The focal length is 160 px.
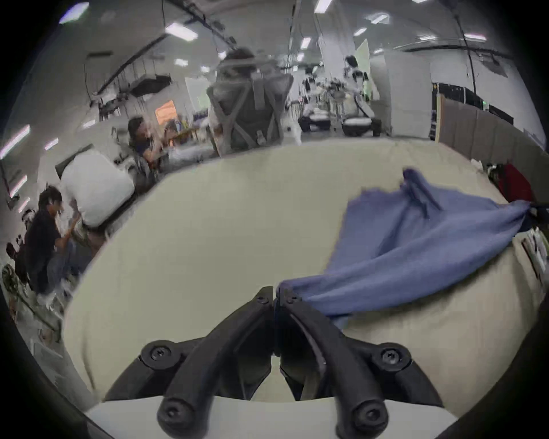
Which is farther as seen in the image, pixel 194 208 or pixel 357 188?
pixel 194 208

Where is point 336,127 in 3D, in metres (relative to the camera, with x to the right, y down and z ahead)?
(1.370, -2.063, 3.070)

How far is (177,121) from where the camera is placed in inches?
63.86

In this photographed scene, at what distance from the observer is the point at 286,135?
3.261m

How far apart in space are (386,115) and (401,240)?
11.047 ft

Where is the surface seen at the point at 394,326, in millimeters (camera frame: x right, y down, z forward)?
(157, 140, 145)

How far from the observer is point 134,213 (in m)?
0.621

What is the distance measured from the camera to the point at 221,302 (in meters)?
0.226

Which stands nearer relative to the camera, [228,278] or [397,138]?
[228,278]

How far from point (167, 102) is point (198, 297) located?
7.668 meters

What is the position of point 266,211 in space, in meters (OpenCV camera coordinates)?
(-0.020, -0.021, 0.395)

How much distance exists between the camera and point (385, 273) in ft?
0.501

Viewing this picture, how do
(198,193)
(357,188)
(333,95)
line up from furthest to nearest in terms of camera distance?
(333,95)
(198,193)
(357,188)

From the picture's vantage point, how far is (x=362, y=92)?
1929mm

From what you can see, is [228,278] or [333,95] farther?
[333,95]

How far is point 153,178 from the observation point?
116.4cm

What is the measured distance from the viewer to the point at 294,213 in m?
0.371

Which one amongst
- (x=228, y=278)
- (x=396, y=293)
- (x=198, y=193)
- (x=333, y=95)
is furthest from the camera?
(x=333, y=95)

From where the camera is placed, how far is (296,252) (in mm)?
281

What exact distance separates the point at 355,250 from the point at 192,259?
1.036 feet

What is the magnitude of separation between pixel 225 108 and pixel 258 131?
267mm

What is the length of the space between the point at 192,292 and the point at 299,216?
0.867 ft

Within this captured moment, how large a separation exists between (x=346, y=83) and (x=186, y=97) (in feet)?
19.092
